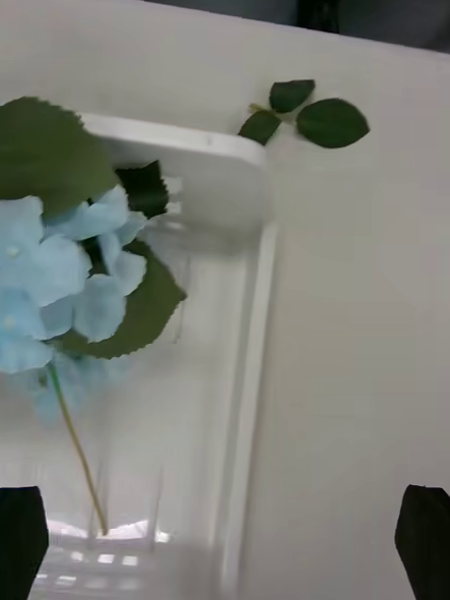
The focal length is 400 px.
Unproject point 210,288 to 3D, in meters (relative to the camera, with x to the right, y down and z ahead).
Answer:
(-0.012, -0.010, 0.351)

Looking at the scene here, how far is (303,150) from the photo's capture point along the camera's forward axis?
380 millimetres

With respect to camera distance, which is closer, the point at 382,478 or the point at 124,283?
the point at 124,283

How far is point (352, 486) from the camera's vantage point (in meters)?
0.355

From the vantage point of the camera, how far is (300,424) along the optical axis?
1.167 ft

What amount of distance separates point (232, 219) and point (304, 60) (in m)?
0.191

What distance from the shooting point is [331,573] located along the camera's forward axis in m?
0.347

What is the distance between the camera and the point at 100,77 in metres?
0.368

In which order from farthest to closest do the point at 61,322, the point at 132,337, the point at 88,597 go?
the point at 88,597 → the point at 132,337 → the point at 61,322

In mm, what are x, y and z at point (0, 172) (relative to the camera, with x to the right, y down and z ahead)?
(-104, -59, 184)

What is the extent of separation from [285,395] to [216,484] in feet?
0.317

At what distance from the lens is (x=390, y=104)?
0.392 m

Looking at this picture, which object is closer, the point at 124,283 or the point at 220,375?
the point at 124,283

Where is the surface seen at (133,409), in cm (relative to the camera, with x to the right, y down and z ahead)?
(-7.7, 9.3, 33.7)

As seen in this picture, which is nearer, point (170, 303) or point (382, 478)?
point (170, 303)

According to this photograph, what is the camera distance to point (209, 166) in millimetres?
259

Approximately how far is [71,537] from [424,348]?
351 millimetres

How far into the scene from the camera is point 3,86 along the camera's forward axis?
0.358 metres

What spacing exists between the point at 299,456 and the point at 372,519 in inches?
3.46

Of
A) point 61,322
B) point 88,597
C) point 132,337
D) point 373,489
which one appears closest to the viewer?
point 61,322

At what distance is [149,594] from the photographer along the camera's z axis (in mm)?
316

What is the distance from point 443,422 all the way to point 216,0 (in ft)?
4.398

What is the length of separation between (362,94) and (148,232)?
251 mm
